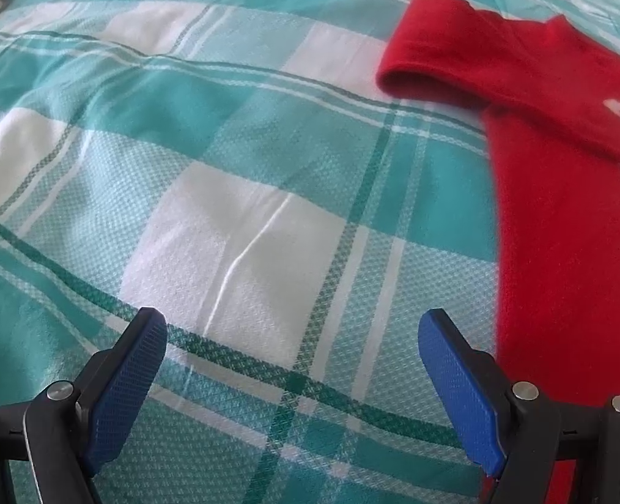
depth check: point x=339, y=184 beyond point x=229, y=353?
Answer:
Yep
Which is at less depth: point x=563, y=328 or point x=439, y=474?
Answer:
Point x=439, y=474
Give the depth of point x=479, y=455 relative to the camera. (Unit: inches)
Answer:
Roughly 2.7 in
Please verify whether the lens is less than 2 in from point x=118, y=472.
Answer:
Nope
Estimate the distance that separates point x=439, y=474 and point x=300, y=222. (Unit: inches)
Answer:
Roughly 4.4 in
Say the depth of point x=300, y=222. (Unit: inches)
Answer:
Roughly 6.1 in
